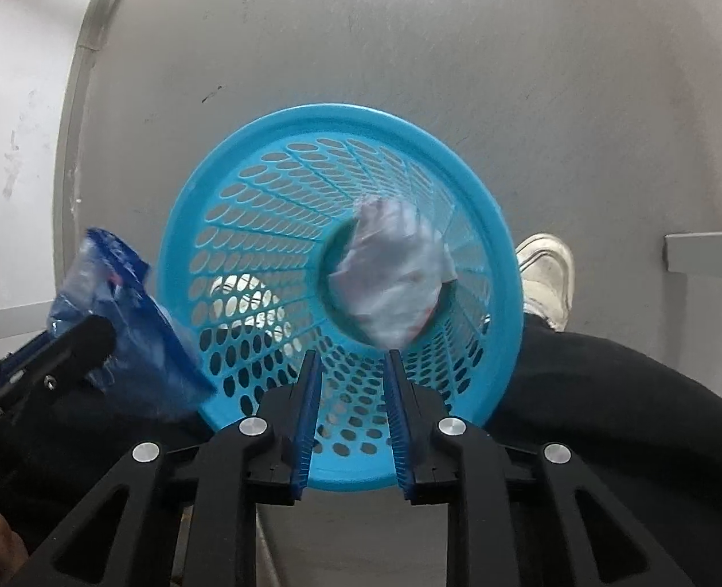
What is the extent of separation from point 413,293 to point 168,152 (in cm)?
49.1

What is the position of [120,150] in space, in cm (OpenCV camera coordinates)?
(-50.3, -29.5, 56.7)

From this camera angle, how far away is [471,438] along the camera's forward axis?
0.248 feet

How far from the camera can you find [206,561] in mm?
39

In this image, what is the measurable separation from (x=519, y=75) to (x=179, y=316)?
0.487 m

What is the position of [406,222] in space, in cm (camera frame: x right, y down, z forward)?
(5.4, -8.3, 41.1)

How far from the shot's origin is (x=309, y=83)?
0.449 m

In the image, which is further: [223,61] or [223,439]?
[223,61]

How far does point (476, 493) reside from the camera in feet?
0.192

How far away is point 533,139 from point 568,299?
20.5cm

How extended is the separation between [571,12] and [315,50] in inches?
15.97

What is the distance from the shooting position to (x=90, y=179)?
23.72 inches

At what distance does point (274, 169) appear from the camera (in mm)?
269

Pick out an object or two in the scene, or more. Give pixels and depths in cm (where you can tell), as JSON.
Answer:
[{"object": "pink-white paper wrapper", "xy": [387, 280]}, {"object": "blue perforated basket", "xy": [250, 189], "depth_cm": 27.7}]

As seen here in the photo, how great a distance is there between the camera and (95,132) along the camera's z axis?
0.589 metres

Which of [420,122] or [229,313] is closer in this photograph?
[229,313]

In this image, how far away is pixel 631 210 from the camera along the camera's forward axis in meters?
0.353

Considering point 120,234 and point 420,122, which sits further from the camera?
point 120,234
